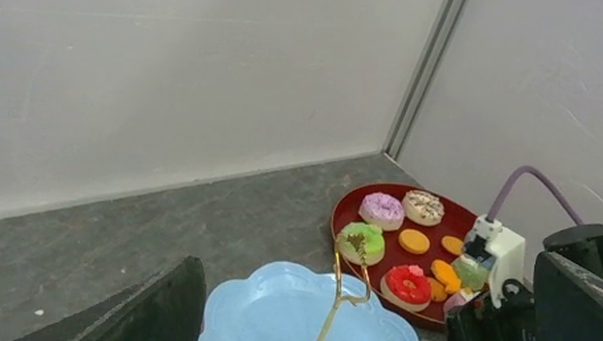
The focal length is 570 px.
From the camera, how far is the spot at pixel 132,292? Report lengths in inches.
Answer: Roughly 4.7 inches.
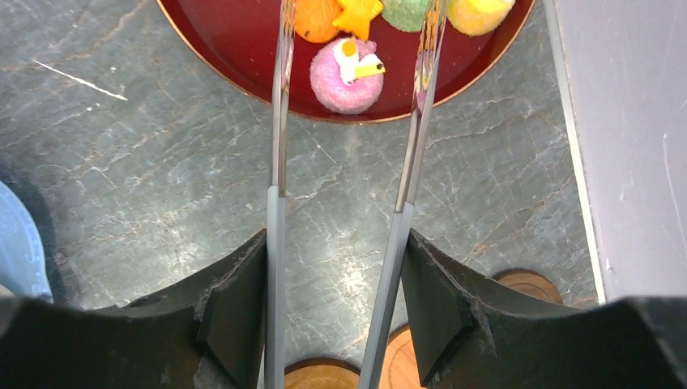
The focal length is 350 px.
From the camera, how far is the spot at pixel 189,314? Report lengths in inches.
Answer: Roughly 2.5 inches.
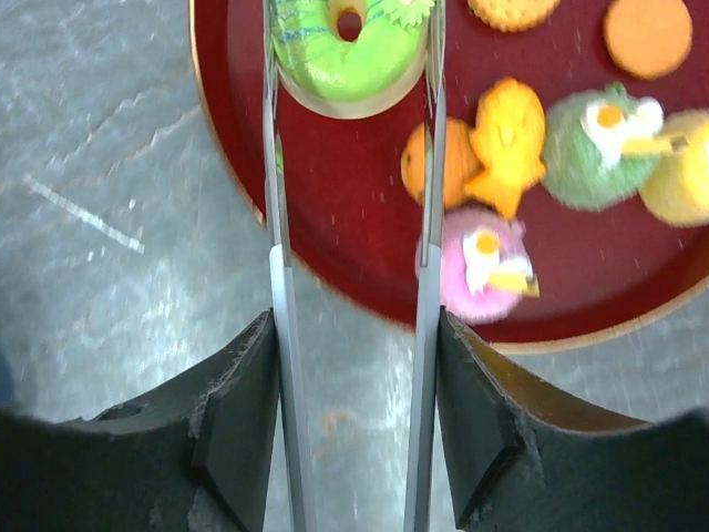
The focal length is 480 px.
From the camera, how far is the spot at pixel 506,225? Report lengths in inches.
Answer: Roughly 8.9 inches.
